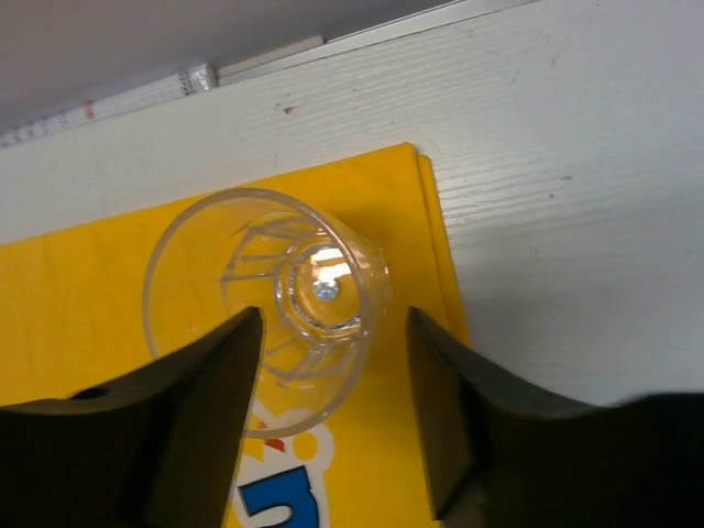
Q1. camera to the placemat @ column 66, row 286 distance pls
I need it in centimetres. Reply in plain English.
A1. I'd estimate 27.3 cm.

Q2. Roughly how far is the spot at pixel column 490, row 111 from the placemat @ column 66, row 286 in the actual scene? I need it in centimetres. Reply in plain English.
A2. Looks like 27.2 cm.

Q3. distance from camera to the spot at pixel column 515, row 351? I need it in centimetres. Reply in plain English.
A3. Somewhere near 20.5 cm.

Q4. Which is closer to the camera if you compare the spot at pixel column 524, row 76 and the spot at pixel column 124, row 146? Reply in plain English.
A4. I'd say the spot at pixel column 524, row 76.

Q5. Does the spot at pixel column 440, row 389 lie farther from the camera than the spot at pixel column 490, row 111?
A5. No.

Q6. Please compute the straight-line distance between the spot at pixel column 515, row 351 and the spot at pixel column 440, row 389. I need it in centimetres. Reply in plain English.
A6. I get 12.6 cm.

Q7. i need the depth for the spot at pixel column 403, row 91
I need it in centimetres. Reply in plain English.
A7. About 21.3 cm from the camera.

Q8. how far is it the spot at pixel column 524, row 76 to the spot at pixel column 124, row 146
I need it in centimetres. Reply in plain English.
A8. I'd say 22.6 cm.

